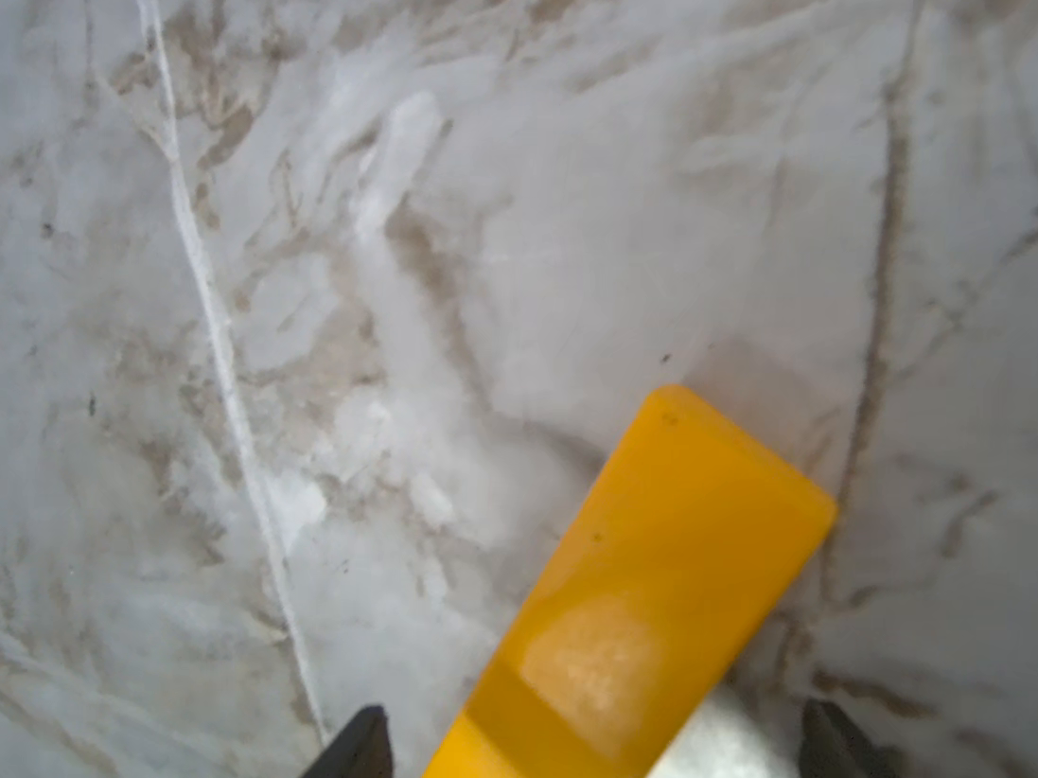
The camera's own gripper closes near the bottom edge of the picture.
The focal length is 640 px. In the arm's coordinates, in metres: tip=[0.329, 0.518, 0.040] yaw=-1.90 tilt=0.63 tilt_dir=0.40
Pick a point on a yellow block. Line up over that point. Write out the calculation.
Yellow block: at (698, 528)
Where the gripper would land: (604, 740)
Offset right in the image ≈ 0.017 m
Offset up in the image ≈ 0.032 m
Image right, in the arm's axes = (cos(yaw), sin(yaw)) = (cos(-1.90), sin(-1.90)) = (-0.323, -0.946)
Image up, in the arm's axes = (-sin(yaw), cos(yaw)) = (0.946, -0.323)
Move = offset right × image right + offset up × image up = 0.017 × (-0.323, -0.946) + 0.032 × (0.946, -0.323) = (0.025, -0.026) m
New position = tip + move = (0.329, 0.518) + (0.025, -0.026) = (0.354, 0.492) m
Length of the move = √(0.025² + (-0.026)²) = 0.036 m
Lined up to begin with (within 0.02 m)? 0.036 ≥ 0.02, so no
